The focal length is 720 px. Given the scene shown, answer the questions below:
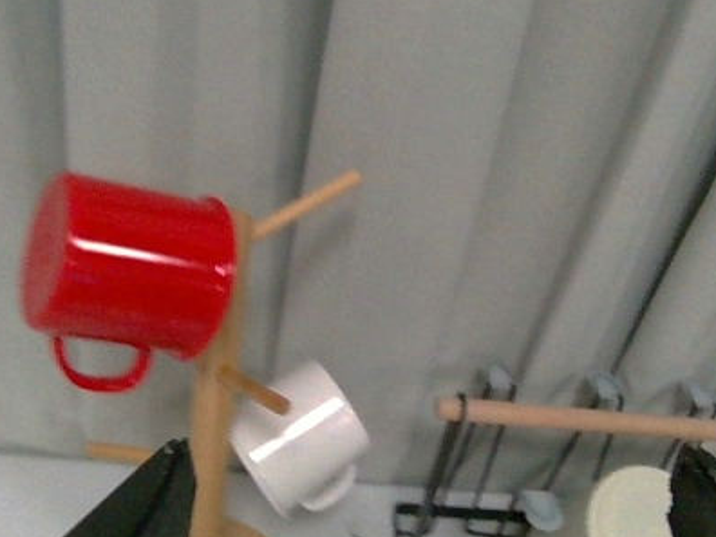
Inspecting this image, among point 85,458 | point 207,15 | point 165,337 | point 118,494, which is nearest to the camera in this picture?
point 118,494

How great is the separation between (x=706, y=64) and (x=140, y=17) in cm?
27.6

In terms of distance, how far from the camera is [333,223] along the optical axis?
397mm

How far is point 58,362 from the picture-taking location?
301 mm

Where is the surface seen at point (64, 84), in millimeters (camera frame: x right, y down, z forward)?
(-142, -89, 350)

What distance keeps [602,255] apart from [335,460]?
196 millimetres

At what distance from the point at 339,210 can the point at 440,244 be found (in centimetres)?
6.3

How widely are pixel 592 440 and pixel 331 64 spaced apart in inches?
12.61

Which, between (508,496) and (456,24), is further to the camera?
(508,496)

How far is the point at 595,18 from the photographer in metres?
0.361

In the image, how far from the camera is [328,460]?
0.401 metres

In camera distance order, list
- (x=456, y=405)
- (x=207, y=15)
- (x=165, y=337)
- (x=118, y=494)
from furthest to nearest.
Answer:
1. (x=456, y=405)
2. (x=207, y=15)
3. (x=165, y=337)
4. (x=118, y=494)

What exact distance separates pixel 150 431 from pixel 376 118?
291mm

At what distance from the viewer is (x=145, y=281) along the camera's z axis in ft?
0.920

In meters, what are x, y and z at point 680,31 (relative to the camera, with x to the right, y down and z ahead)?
(0.158, -0.116, 0.357)

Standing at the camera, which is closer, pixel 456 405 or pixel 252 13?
pixel 252 13

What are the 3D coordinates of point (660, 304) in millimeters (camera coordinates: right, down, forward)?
(196, 24, 467)

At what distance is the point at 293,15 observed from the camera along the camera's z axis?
345 millimetres

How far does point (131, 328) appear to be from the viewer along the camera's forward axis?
289mm

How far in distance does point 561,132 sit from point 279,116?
5.99 inches

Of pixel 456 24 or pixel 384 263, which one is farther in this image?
pixel 384 263

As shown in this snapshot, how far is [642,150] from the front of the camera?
38.7cm

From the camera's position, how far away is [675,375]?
1.607ft
